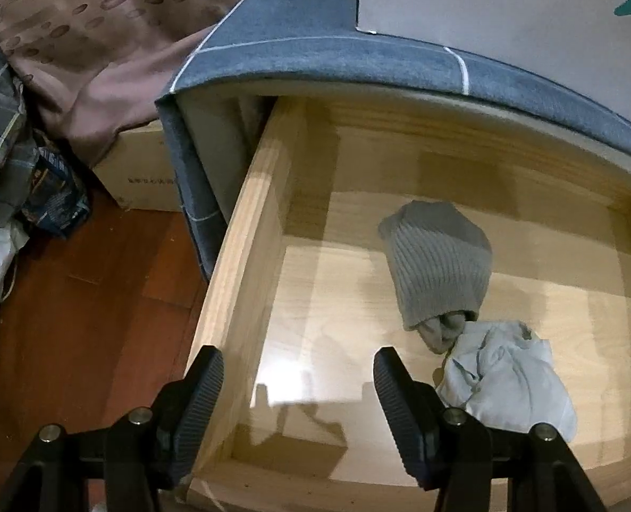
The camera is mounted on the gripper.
depth from camera for the spot at 232,320
Use mm. Answer: 145 millimeters
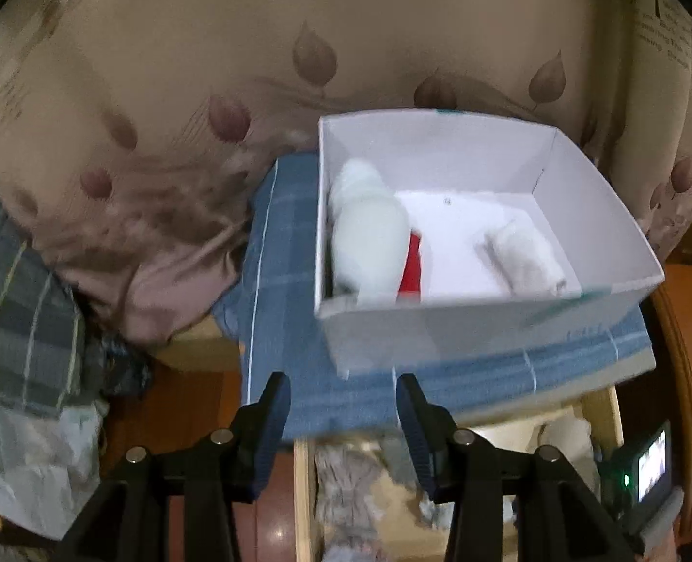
depth from camera for the spot at 465,214
Use mm. Answer: 334 millimeters
